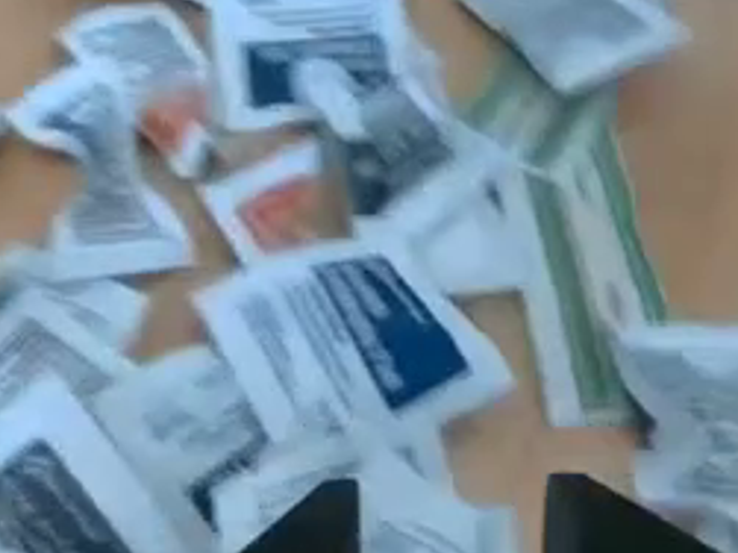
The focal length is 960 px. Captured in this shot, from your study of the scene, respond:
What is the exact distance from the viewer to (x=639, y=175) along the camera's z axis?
0.24 meters

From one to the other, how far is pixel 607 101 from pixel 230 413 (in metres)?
0.13

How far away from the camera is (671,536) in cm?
8.6

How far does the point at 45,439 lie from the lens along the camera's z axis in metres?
0.18

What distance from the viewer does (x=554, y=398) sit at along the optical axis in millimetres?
205

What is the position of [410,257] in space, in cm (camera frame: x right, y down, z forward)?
(0.9, -0.4, 21.7)

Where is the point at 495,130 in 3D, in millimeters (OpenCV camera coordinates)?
(32, -36, 244)

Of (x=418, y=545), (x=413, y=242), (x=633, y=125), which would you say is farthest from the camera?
(x=633, y=125)

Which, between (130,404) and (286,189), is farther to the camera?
(286,189)

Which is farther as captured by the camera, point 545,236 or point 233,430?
point 545,236

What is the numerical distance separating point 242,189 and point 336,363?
0.05 metres

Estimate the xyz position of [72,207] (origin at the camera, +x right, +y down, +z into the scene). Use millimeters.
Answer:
(-68, -15, 220)

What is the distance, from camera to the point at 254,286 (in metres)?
0.20

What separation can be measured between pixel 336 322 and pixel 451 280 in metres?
0.03

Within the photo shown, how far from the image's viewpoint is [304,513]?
9.2 cm

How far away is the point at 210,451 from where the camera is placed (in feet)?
0.62

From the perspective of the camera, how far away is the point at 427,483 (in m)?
0.18

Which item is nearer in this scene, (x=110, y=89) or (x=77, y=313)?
(x=77, y=313)

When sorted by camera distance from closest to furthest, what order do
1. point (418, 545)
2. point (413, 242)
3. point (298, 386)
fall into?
point (418, 545) → point (298, 386) → point (413, 242)

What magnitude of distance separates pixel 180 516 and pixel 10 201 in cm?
9.2

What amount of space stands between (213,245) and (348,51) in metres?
0.07

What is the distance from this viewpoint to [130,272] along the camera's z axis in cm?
21.4
